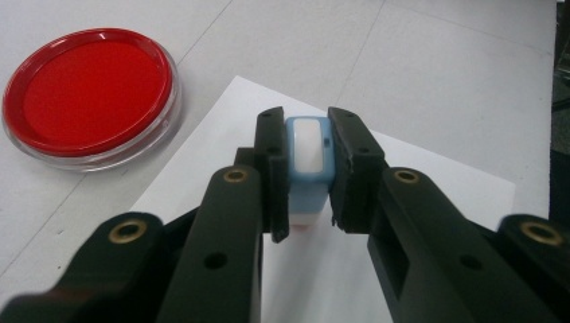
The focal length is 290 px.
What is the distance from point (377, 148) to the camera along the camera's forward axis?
3.34 inches

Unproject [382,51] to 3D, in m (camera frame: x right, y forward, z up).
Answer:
(0.058, 0.174, 0.066)

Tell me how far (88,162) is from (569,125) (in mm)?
1375

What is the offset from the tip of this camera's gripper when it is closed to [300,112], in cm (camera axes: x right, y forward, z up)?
(0.3, 4.6, 2.1)

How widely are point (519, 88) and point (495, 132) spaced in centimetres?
3.8

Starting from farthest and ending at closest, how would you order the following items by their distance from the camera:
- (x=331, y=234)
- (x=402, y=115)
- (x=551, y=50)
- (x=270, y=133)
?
(x=551, y=50) > (x=402, y=115) > (x=331, y=234) > (x=270, y=133)

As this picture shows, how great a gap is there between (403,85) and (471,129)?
0.138 ft

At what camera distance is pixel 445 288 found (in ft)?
0.160

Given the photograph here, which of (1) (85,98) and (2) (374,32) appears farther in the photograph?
(2) (374,32)

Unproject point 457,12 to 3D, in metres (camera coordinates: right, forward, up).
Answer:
(0.115, 0.192, 0.099)

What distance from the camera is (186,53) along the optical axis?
0.557 ft

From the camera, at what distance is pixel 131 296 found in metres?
0.049

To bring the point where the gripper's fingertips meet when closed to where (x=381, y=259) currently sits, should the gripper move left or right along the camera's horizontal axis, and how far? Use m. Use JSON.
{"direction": "right", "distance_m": 0.021}

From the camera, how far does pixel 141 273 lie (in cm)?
5.2

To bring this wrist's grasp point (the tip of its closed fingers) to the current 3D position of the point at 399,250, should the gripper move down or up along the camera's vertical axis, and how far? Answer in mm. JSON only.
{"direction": "down", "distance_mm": 28}

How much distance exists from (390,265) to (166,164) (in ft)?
0.351

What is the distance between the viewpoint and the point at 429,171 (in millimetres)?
140

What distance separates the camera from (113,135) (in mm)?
128

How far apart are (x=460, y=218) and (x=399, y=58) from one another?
0.444 ft

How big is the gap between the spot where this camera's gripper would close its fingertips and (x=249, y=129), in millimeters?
47

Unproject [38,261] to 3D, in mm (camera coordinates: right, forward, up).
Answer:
(-101, 118, -41)

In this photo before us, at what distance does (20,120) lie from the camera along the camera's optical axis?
0.430 feet

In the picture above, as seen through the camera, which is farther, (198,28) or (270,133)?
(198,28)

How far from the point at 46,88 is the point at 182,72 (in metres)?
0.064

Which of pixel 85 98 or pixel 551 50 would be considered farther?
pixel 551 50

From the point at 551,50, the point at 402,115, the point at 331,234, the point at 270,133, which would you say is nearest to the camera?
the point at 270,133

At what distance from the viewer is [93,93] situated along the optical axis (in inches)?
5.51
